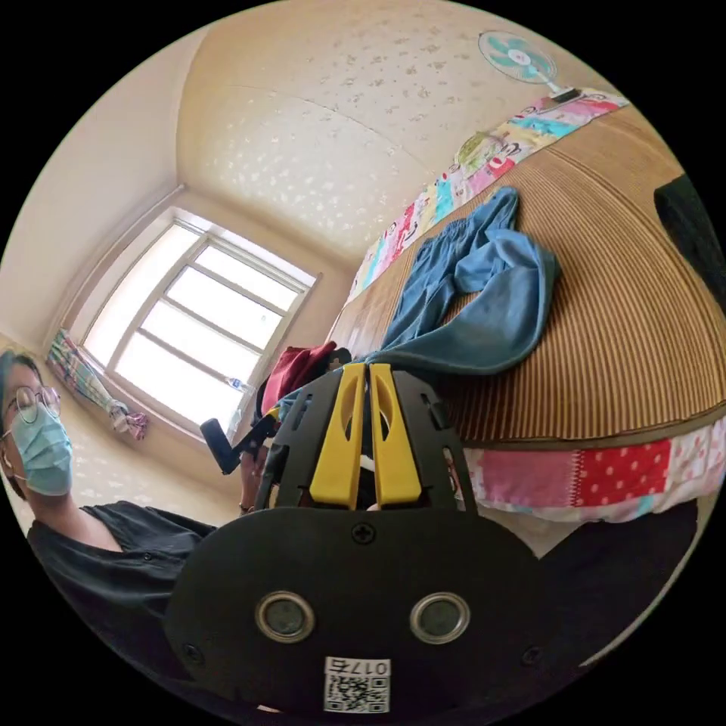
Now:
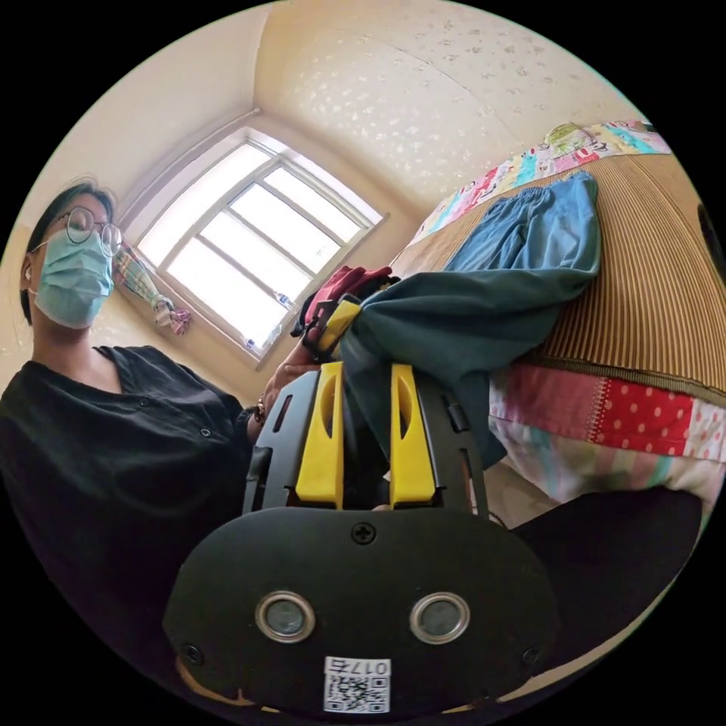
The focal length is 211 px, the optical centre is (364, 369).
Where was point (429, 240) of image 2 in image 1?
[365, 296]
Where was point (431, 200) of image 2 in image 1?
[358, 250]
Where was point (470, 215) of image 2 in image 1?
[399, 262]
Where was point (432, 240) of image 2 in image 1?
[368, 296]
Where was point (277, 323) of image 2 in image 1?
[236, 408]
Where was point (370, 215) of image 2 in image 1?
[303, 279]
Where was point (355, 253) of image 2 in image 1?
[297, 321]
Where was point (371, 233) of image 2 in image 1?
[308, 296]
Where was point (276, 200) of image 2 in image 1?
[210, 281]
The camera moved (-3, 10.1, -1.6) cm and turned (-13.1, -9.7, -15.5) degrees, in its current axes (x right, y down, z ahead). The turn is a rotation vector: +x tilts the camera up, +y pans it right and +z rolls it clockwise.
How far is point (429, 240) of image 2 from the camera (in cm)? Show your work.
Match in image 1: (365, 296)
Lens distortion: too large to triangulate
Depth ~ 98.9 cm
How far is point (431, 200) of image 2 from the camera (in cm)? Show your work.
Match in image 1: (358, 250)
Lens distortion: too large to triangulate
Depth ~ 151.7 cm
